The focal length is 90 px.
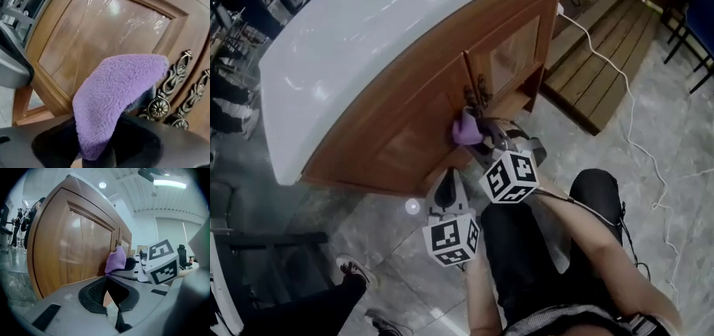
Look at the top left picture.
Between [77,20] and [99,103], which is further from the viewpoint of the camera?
[77,20]

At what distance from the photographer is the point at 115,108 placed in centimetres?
6.9

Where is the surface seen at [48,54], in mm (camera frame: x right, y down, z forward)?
(-108, -53, 146)

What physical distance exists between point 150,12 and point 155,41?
0.041 meters

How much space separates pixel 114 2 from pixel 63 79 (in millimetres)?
148

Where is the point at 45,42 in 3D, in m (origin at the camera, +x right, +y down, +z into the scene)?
(-0.117, -0.076, 0.142)

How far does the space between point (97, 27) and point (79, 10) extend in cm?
5.2

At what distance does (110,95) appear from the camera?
0.233 feet

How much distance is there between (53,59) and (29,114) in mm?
349

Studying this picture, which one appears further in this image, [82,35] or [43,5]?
[43,5]

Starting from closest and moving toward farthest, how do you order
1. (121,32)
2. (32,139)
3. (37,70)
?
(32,139) → (121,32) → (37,70)

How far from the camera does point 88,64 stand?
0.125 metres

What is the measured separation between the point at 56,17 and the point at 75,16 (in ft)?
0.151

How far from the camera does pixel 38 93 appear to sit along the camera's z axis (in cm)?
15.6

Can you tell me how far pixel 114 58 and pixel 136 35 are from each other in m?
0.052

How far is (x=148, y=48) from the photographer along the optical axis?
0.098 metres

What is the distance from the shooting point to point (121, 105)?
6.9 centimetres

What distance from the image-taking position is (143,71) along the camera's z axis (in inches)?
2.65

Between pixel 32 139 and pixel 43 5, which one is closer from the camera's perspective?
pixel 32 139

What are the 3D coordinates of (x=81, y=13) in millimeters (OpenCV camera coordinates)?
(-37, -113, 115)

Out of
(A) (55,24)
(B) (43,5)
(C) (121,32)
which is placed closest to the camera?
(C) (121,32)

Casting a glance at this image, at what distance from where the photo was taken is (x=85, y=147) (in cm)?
7.2

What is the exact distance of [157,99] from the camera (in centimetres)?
8.6
